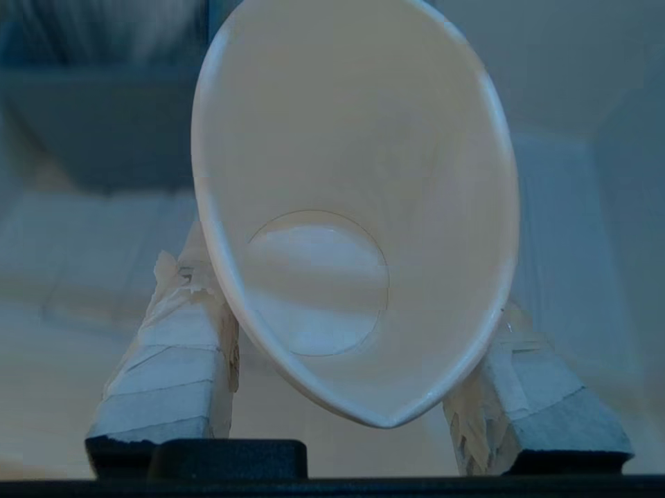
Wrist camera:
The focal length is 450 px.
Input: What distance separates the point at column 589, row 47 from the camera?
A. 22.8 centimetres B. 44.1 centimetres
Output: A
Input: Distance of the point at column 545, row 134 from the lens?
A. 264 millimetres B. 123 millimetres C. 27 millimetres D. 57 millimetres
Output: A
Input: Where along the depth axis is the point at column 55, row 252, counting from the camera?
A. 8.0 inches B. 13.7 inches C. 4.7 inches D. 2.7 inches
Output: A
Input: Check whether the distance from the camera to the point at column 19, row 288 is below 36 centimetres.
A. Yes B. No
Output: A
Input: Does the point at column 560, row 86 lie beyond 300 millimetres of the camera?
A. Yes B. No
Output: B
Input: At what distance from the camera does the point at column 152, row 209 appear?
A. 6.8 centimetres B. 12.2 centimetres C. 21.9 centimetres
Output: C
